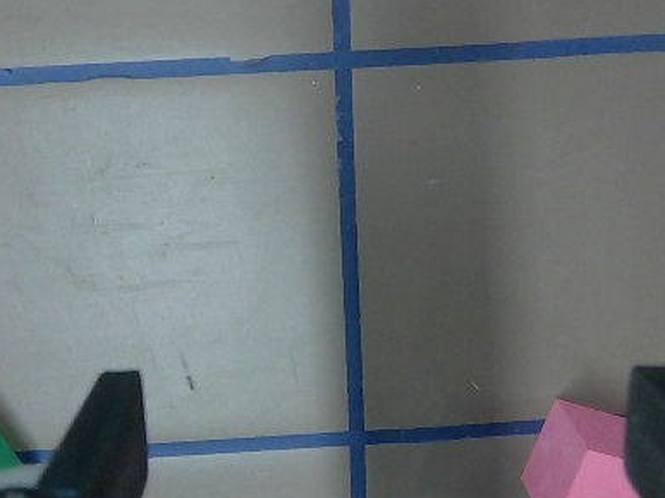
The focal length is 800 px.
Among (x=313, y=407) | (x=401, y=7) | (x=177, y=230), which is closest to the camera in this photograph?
(x=401, y=7)

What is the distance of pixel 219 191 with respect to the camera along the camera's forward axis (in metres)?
0.471

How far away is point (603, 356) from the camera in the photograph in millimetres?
511

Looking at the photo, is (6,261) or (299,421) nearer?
(6,261)

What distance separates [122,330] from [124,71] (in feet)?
0.516

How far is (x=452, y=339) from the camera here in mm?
504

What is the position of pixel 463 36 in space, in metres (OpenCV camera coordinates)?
(0.074, -0.120, 0.449)

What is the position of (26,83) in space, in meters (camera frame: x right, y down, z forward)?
(-0.173, -0.094, 0.449)

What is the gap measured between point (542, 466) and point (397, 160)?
211mm

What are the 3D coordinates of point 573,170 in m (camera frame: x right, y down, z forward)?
(0.142, -0.046, 0.475)

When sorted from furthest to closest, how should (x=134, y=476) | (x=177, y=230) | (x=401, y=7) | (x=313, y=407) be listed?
(x=313, y=407), (x=177, y=230), (x=401, y=7), (x=134, y=476)

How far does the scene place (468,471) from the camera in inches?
20.91

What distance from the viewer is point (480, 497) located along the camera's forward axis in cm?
53.7

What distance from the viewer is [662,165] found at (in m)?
0.476

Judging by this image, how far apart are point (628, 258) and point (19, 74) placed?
0.374m

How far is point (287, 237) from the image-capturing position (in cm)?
48.1

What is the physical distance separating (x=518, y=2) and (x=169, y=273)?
0.257 meters

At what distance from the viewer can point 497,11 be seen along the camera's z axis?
1.462 feet

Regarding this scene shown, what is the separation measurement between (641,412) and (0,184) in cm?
41.3

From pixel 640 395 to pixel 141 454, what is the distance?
0.087 m

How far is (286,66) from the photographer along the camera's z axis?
451 mm

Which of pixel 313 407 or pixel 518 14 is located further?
pixel 313 407

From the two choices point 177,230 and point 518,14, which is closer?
point 518,14
